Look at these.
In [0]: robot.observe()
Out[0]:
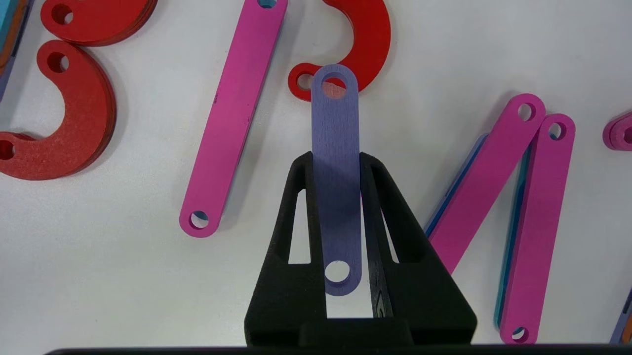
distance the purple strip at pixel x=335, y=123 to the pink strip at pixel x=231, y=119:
60 mm
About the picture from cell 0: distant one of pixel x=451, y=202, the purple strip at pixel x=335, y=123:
pixel x=451, y=202
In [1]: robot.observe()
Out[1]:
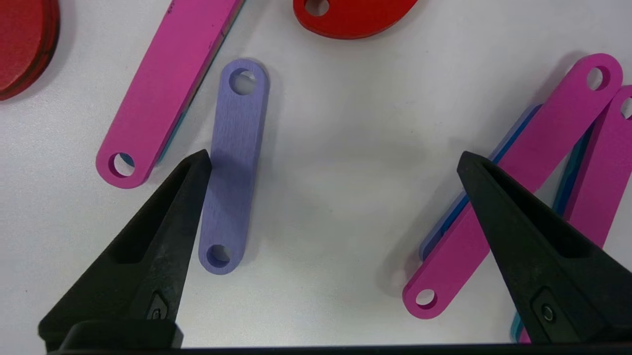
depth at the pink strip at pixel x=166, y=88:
117 mm
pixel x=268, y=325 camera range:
146 mm
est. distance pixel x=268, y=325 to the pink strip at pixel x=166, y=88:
111 mm
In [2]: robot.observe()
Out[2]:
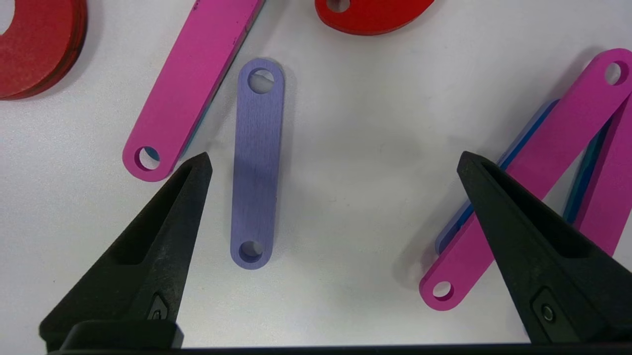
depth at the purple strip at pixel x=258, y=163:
130 mm
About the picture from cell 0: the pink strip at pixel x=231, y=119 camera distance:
156 mm
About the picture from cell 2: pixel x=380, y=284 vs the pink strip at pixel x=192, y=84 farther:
pixel x=380, y=284
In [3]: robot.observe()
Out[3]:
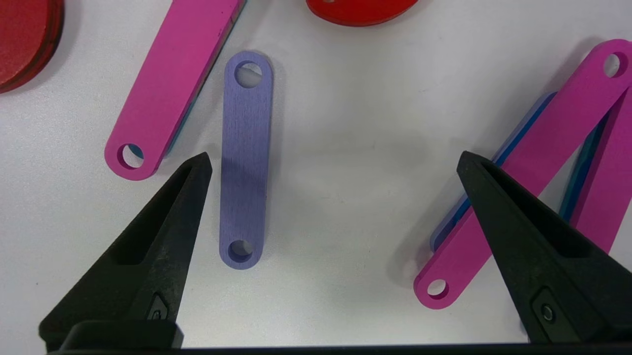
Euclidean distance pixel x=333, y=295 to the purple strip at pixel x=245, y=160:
74 mm
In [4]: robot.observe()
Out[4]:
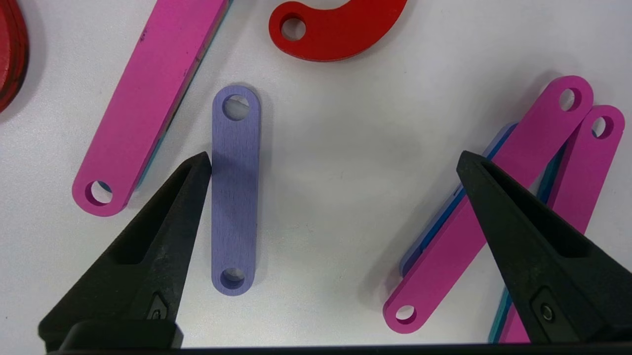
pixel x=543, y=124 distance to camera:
130 mm
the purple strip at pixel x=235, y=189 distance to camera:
127 mm
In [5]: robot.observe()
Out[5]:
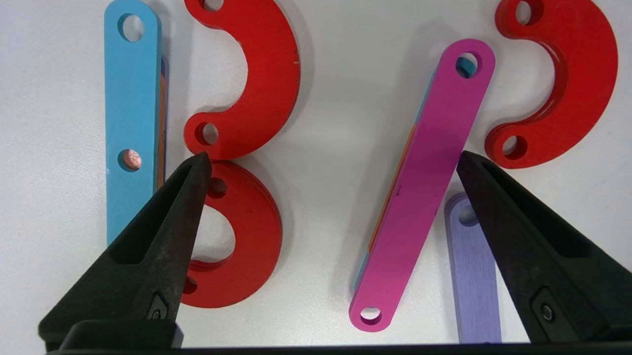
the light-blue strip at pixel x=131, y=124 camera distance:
124 mm
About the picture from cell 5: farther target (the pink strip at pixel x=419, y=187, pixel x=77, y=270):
pixel x=77, y=270
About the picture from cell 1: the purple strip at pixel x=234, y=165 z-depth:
127 mm
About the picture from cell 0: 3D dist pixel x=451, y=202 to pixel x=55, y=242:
209 mm
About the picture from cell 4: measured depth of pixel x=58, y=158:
126 mm
